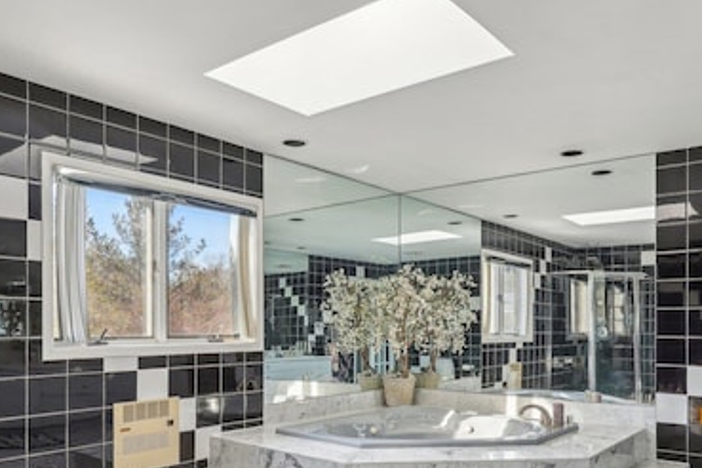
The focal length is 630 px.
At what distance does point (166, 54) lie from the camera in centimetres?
286

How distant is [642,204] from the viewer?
4356 millimetres

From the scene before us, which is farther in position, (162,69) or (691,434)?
(691,434)

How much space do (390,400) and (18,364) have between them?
2.90 metres

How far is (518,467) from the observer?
3168 mm

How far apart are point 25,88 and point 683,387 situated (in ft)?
13.9

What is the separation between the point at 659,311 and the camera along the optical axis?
13.7 feet

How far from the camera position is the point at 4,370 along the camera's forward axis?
3009 mm

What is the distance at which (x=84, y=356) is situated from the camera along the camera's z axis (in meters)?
3.34

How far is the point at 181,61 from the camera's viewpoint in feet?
9.63

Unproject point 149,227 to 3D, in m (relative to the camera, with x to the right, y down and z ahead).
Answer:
(-1.18, -0.03, 3.78)

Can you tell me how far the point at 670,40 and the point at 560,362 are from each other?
2673mm

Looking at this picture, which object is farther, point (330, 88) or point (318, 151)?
point (318, 151)

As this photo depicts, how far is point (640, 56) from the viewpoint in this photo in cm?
275

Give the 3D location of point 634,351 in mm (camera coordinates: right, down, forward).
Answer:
(1957, 810, 4278)

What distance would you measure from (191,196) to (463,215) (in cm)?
237

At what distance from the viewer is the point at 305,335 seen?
4722mm

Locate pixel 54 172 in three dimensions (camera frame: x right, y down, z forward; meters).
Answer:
(-1.52, -0.31, 3.33)

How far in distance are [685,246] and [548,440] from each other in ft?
5.30

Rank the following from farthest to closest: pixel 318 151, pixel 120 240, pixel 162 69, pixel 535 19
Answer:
pixel 318 151, pixel 120 240, pixel 162 69, pixel 535 19

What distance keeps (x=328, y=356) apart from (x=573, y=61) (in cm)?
293

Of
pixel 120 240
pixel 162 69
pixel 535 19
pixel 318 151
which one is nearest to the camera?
pixel 535 19

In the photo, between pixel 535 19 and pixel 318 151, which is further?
pixel 318 151
